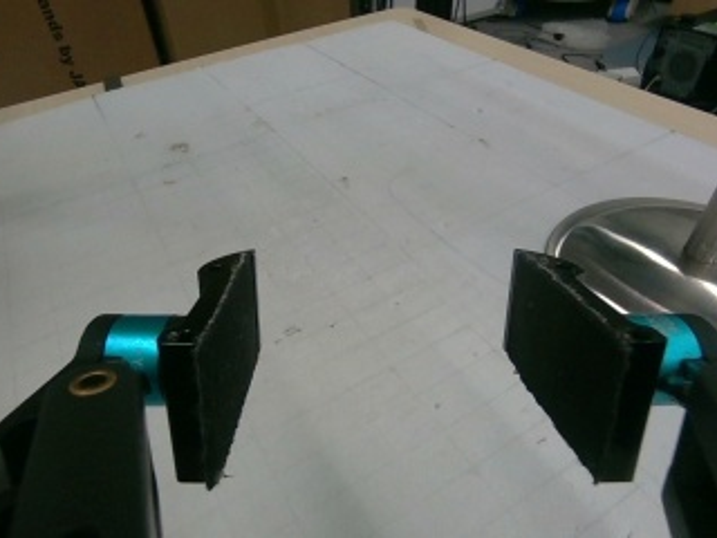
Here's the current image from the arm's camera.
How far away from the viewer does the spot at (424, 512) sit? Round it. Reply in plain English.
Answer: Somewhere near 18 centimeters.
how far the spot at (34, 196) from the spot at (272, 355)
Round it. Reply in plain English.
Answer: approx 27 centimeters
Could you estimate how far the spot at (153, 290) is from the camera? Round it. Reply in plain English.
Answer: Roughly 28 centimeters from the viewpoint.
